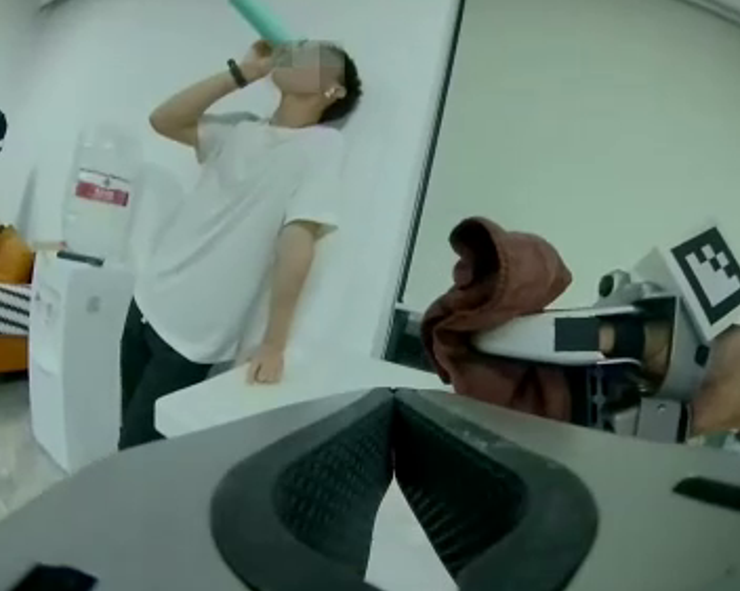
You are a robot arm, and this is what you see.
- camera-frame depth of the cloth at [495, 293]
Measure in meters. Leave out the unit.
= 0.152
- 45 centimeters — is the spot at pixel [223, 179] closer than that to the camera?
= no
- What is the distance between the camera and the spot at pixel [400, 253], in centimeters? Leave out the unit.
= 97.4
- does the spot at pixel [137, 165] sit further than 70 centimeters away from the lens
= yes
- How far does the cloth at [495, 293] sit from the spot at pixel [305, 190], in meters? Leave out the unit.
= 0.672
